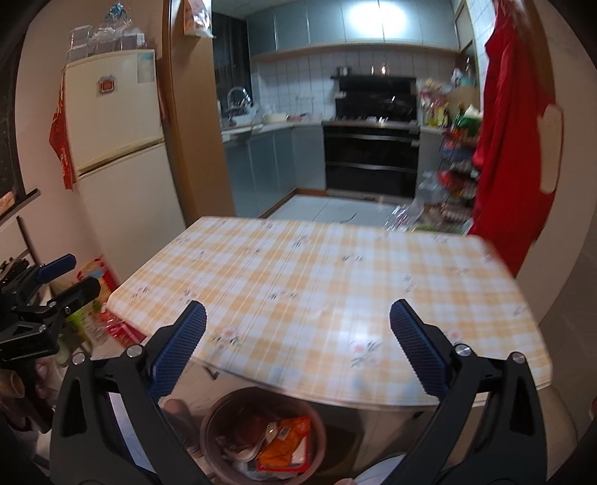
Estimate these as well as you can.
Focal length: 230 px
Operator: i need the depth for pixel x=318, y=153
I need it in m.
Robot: 2.143
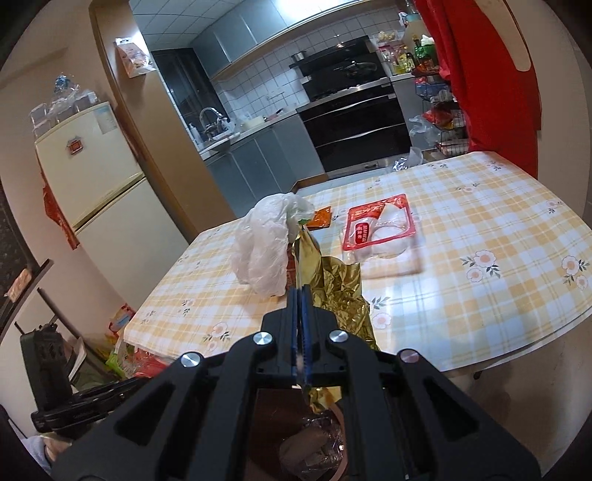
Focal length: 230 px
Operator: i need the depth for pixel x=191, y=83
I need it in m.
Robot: 2.090
